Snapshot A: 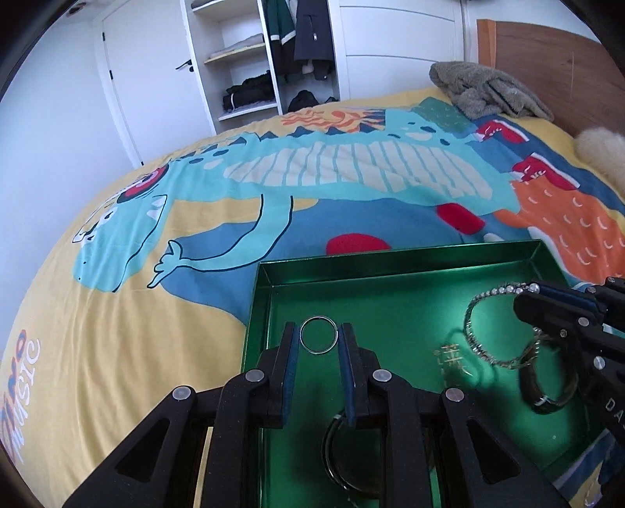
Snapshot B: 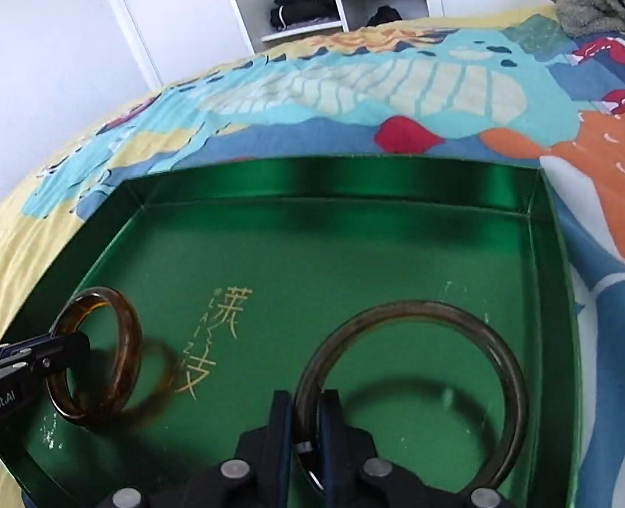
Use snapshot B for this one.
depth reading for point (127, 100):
198 cm.
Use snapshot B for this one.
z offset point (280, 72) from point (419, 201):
30 cm.
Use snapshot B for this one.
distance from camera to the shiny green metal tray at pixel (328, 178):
20 cm.
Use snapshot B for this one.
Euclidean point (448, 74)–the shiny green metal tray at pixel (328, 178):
25 cm.
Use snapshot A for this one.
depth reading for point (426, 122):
50 cm.
